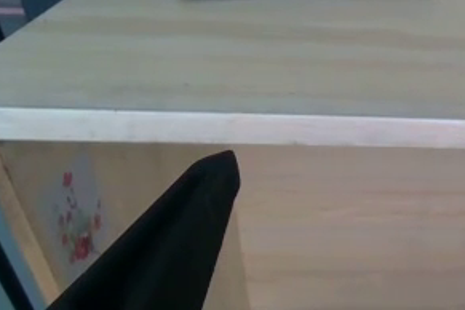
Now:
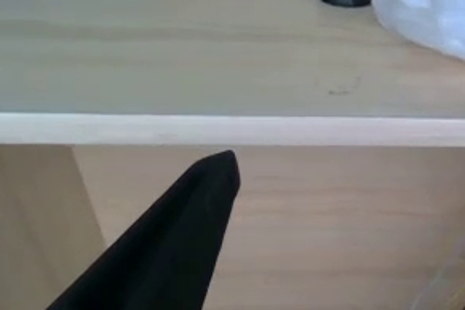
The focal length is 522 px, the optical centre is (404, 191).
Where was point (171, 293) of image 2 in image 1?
on the gripper
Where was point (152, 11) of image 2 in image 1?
out of view
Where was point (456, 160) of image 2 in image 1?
out of view
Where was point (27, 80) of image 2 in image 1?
[443, 89]
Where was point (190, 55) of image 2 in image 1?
out of view
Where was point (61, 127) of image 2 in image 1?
out of view
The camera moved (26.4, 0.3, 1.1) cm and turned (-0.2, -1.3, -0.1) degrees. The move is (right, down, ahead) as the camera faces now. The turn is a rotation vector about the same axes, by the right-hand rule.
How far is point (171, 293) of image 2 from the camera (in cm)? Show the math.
Match in image 1: it moves with the camera, so can't triangulate
Estimated depth ≈ 9.1 cm
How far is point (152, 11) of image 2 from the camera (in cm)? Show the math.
Match in image 1: out of view, so can't triangulate
Estimated depth ≈ 41.2 cm
